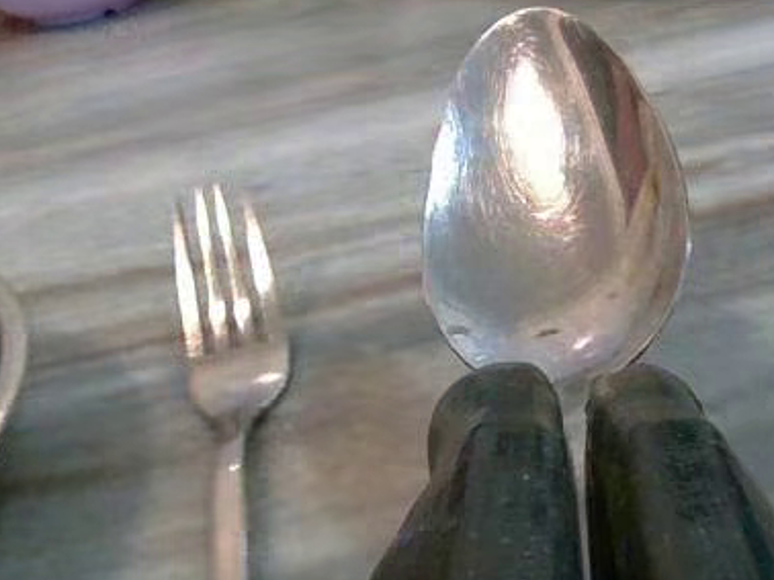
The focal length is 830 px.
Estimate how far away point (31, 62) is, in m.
0.426
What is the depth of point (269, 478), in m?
0.157
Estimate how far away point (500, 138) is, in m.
0.133
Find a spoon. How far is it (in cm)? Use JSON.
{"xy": [560, 201], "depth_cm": 13.1}
